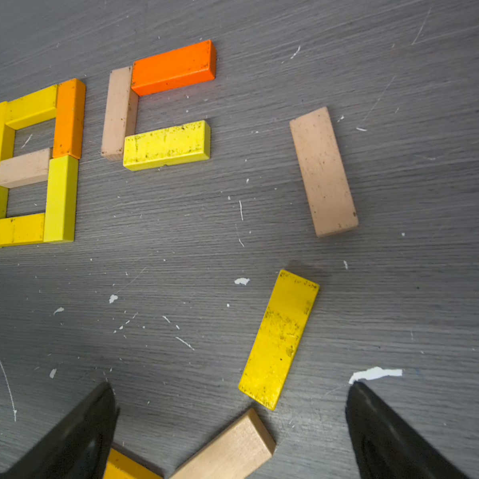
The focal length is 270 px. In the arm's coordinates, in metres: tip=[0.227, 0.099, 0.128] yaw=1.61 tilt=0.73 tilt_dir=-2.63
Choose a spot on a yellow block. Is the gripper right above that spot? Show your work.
Yellow block: pixel (278, 338)
Going straight down, the gripper lands at: (295, 342)
Gap right in the picture ~ -0.012 m
Gap up in the picture ~ 0.002 m
Picture right, in the arm's axes = (cos(yaw), sin(yaw)) = (cos(1.61), sin(1.61)) = (-0.039, 0.999)
Picture up, in the arm's axes = (-sin(yaw), cos(yaw)) = (-0.999, -0.039)
Move = gap right * picture right + gap up * picture up = -0.012 * (-0.039, 0.999) + 0.002 * (-0.999, -0.039) = (-0.002, -0.012) m
Target = tip + move = (0.227, 0.099) + (-0.002, -0.012) = (0.225, 0.087) m
Length of the move = sqrt((-0.002)**2 + (-0.012)**2) = 0.012 m
Lined up (within 0.02 m)? 0.012 < 0.02, so yes
